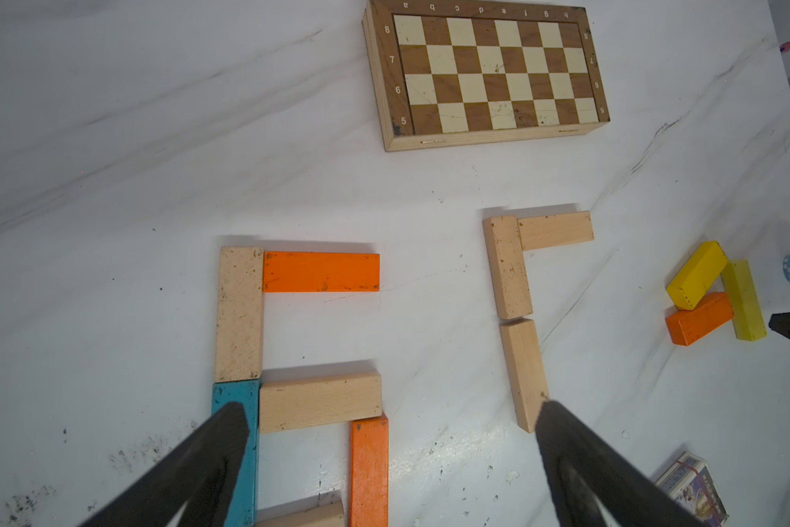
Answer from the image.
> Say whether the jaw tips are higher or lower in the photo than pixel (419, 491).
higher
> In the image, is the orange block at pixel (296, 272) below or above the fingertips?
above
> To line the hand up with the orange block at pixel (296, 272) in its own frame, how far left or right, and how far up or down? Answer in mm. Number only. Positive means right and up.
[-74, -34]
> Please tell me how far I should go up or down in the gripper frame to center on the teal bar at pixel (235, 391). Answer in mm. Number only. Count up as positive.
-92
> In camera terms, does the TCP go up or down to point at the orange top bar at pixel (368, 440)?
down
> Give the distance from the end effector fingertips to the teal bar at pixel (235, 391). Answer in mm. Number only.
167
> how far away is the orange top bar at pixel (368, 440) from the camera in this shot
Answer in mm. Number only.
233
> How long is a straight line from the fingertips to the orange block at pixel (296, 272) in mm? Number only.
161
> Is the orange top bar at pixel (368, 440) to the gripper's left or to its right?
left
